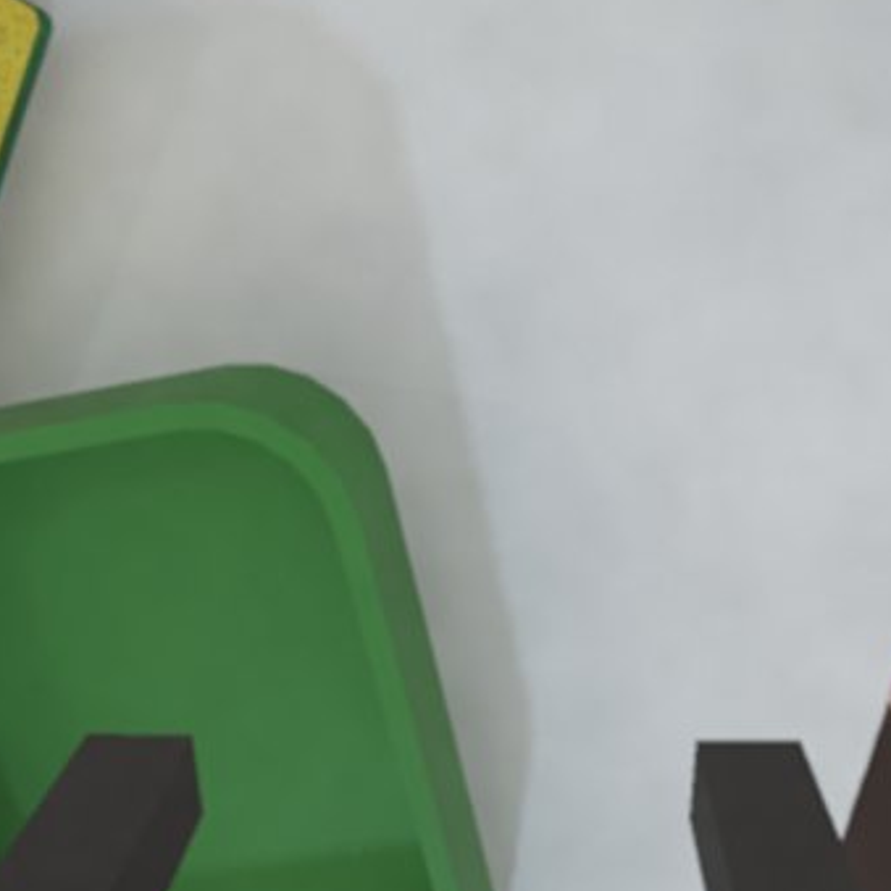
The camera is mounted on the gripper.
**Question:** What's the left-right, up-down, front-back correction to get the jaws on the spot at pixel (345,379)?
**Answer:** 37 mm to the left, 9 mm up and 147 mm forward in the hand's frame.

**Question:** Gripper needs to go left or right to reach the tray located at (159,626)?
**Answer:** That's left.

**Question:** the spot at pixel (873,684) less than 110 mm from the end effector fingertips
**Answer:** no

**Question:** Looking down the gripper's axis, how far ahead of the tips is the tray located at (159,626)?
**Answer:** Close to 142 mm.

